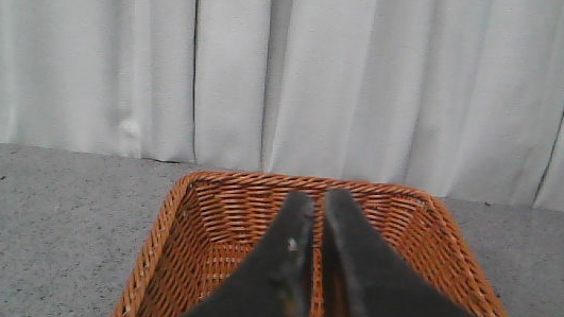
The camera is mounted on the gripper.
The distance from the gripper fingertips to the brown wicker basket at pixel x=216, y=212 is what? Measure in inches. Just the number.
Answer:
15.0
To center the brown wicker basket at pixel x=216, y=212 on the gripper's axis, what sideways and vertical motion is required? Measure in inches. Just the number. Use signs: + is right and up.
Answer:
(-3.5, -7.5)
